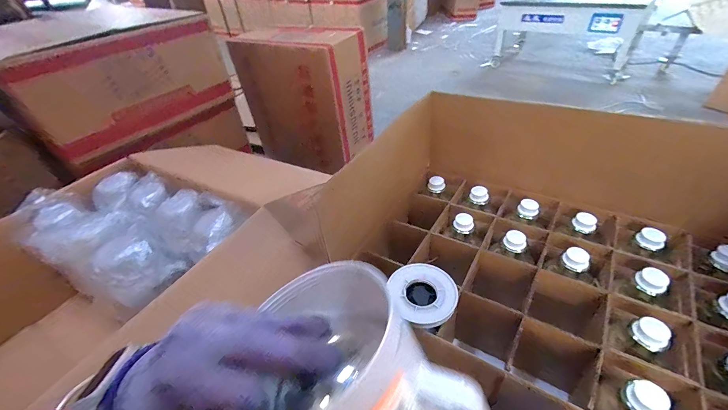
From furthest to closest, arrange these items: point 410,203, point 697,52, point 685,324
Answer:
point 697,52 → point 410,203 → point 685,324

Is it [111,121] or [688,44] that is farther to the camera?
[688,44]

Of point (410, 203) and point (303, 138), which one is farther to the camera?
point (303, 138)

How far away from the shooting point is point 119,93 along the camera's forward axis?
923 millimetres

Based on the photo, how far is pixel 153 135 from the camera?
3.157ft

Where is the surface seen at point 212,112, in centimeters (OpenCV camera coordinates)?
(-52.2, -31.8, 108.4)

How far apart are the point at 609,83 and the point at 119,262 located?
2.53 m

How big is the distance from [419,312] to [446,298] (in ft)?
0.18

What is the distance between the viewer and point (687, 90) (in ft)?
5.84

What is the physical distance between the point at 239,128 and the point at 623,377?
50.16 inches

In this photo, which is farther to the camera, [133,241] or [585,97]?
[585,97]

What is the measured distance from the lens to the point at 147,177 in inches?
30.30

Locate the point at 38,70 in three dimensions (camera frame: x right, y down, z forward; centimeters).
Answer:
(-80.5, -33.4, 77.8)

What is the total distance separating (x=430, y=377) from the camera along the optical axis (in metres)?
0.22

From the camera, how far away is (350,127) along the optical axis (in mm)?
1301

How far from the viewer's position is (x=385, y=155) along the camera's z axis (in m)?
0.61

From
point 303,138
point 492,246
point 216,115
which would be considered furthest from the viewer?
point 303,138

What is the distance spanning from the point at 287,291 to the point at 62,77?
3.056 feet

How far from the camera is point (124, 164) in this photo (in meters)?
0.82

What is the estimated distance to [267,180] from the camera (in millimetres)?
1007

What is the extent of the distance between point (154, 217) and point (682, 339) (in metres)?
0.99

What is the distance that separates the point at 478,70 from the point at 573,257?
220.7 centimetres

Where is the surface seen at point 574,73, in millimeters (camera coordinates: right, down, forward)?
(1385, -863, 2067)
